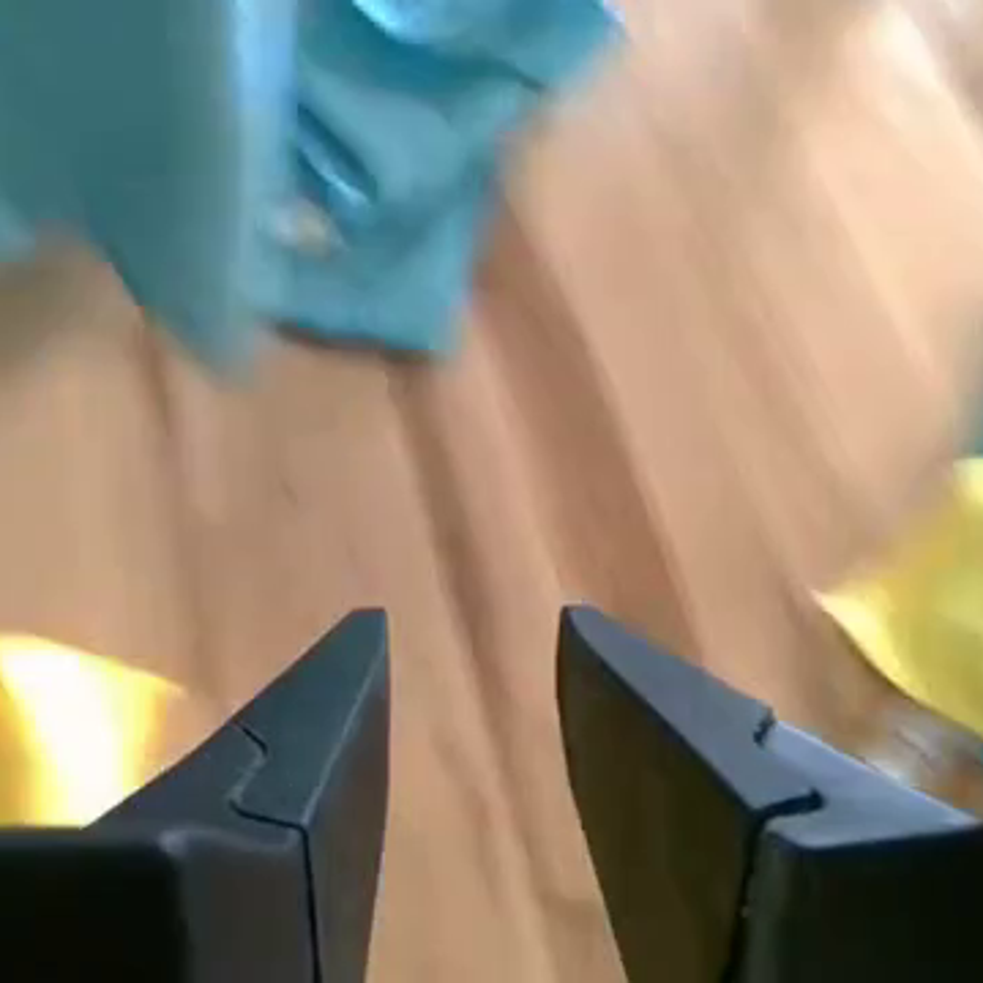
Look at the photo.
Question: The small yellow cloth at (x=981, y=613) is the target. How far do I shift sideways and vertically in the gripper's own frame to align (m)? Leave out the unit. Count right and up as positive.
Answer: [0.194, -0.093]

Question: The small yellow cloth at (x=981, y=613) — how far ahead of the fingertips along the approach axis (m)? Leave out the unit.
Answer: 0.180

